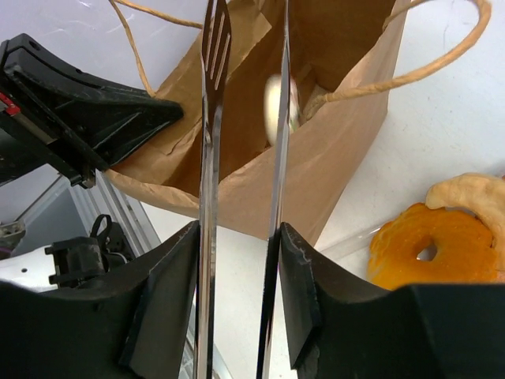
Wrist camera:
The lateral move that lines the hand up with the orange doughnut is 23 cm right.
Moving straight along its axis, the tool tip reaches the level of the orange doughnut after 7 cm.
